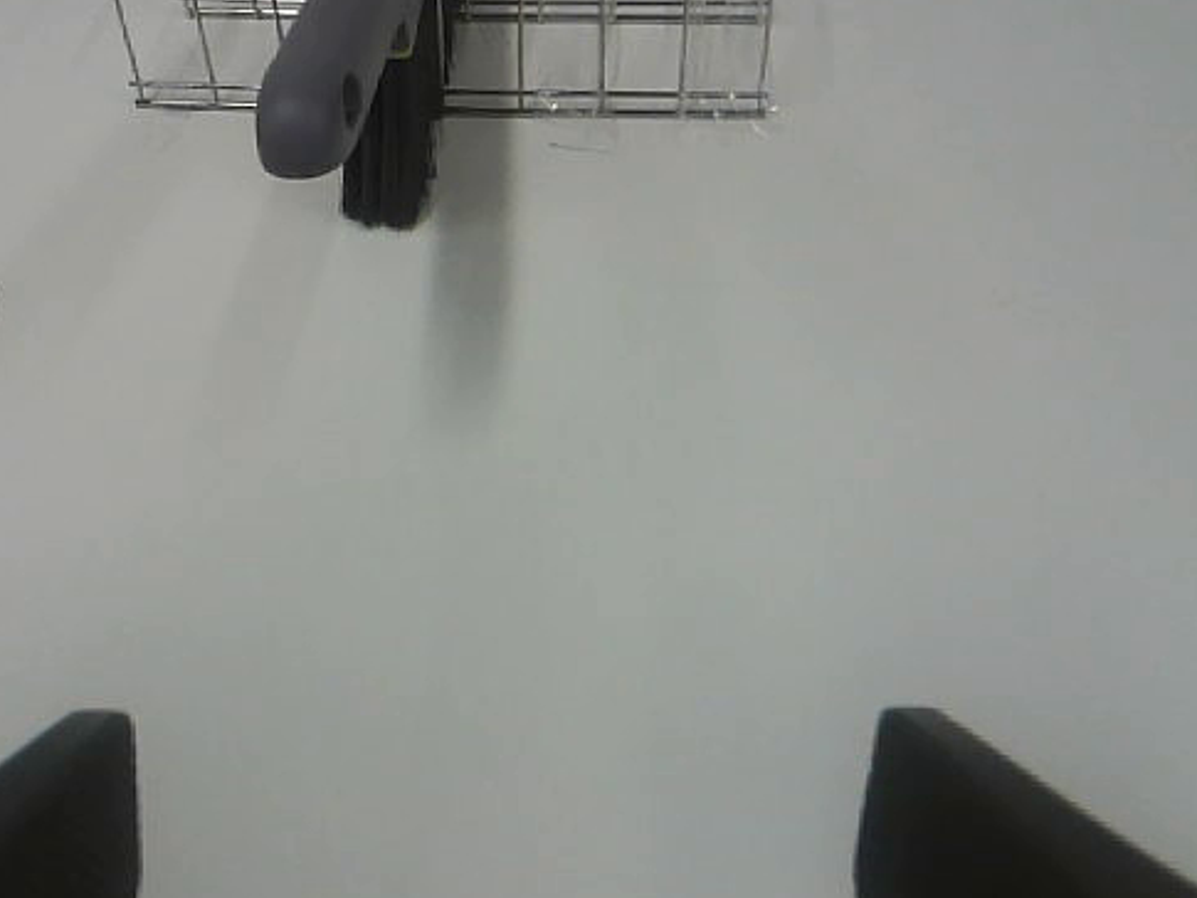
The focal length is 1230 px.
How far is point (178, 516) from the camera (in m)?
0.437
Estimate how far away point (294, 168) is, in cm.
33.6
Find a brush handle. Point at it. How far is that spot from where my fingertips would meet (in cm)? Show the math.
Where the fingertips would meet: at (501, 796), depth ~ 12.0 cm
Brush handle: at (364, 6), depth ~ 35.5 cm
Ahead = object depth - fingertip depth = 35.5 - 12.0 = 23.5 cm
Right of the fingertips ~ -3.9 cm
Down from the fingertips ~ -16.6 cm
Straight-line distance = sqrt(ahead**2 + right**2 + down**2) = sqrt(23.5**2 + (-3.9)**2 + (-16.6)**2) = 29.0 cm
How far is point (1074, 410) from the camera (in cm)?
45.1
